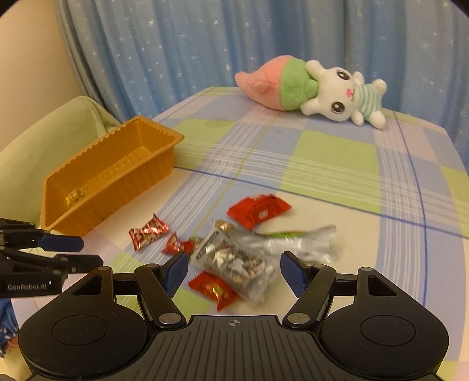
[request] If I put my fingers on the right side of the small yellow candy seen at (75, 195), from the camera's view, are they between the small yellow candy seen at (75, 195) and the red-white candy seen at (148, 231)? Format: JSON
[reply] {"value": "yes"}
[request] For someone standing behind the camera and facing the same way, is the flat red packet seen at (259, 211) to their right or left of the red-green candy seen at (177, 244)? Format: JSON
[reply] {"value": "right"}
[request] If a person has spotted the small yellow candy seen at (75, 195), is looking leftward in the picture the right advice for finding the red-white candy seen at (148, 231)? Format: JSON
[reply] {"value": "no"}
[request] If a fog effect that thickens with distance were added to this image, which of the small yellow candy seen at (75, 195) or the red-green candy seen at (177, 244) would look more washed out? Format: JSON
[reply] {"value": "the small yellow candy"}
